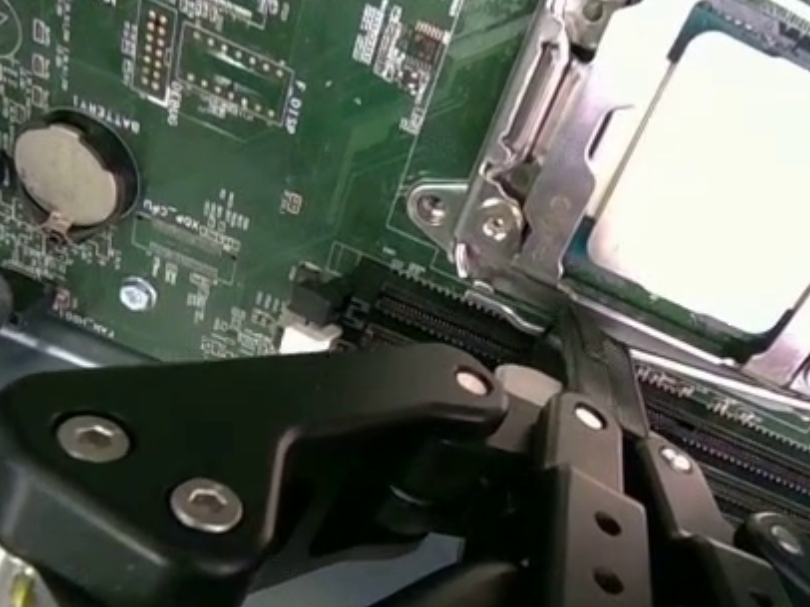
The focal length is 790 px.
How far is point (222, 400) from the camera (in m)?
0.09
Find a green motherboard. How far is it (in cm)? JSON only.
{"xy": [264, 82], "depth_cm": 14.0}
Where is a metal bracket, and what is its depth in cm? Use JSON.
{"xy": [521, 164], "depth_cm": 13.8}
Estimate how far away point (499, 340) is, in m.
0.16
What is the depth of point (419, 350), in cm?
11.5
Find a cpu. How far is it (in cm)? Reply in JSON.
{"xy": [761, 170], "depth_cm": 13.0}
